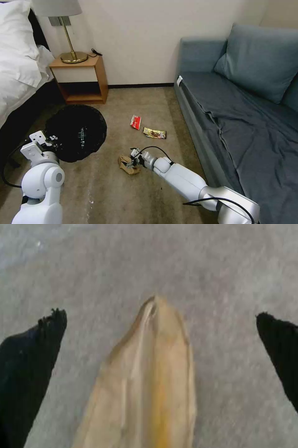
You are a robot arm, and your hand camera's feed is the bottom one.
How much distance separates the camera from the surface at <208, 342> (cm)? 27.6 centimeters
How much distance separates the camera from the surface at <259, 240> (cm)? 37.3 centimeters
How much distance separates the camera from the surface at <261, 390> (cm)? 25.8 centimeters
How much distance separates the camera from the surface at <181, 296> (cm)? 30.2 centimeters
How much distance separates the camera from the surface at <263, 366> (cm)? 27.1 centimeters
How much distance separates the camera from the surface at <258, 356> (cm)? 27.6 centimeters
